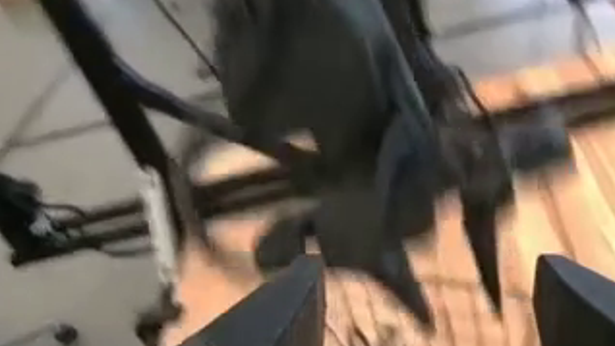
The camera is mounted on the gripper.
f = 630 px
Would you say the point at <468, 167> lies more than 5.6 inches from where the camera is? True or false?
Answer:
true
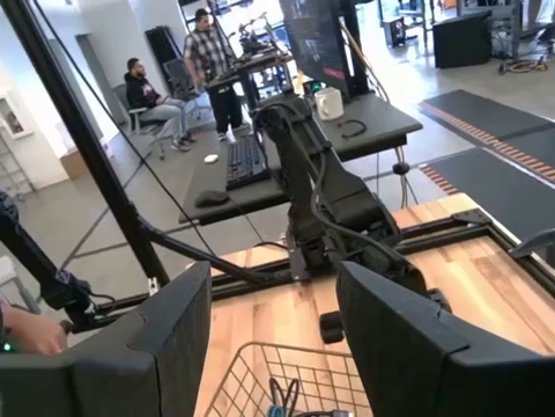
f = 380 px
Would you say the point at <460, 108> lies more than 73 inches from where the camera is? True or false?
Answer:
true
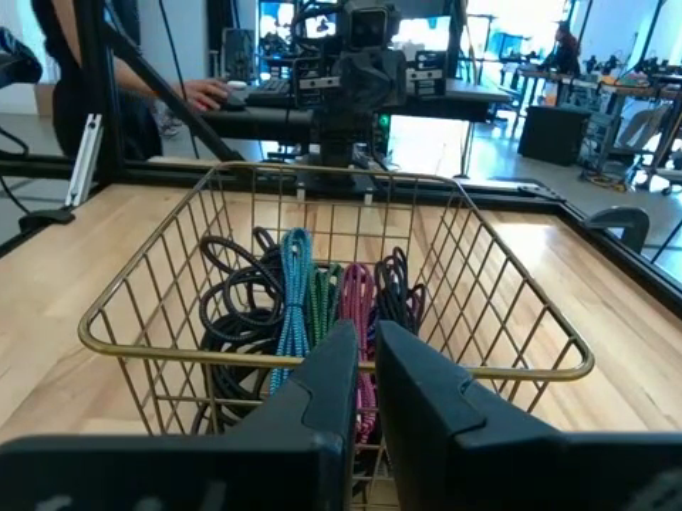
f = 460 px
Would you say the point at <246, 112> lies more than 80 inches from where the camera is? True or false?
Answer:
false
